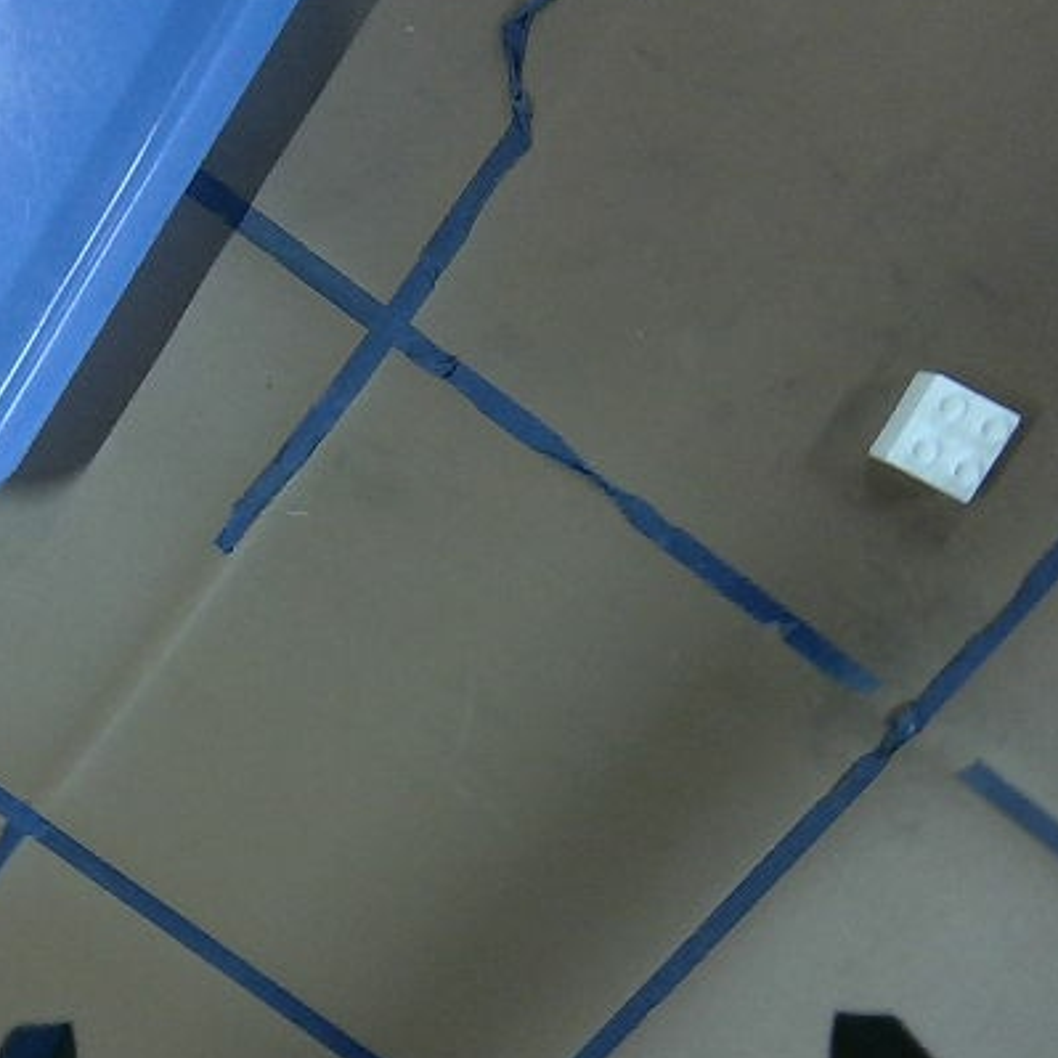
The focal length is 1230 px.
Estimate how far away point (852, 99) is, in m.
0.402
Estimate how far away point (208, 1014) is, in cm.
50.4
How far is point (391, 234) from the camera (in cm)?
42.5
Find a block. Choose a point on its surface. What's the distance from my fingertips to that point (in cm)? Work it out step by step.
Where the fingertips would meet: at (446, 1046), depth ≈ 16.0 cm
Block: at (947, 430), depth ≈ 40.5 cm
Forward = object depth - fingertip depth = 40.5 - 16.0 = 24.5 cm
Right of the fingertips ≈ 18.3 cm
Down from the fingertips ≈ -11.4 cm
Total distance = √(forward² + right² + down²) = √(24.5² + 18.3² + (-11.4)²) = 32.6 cm
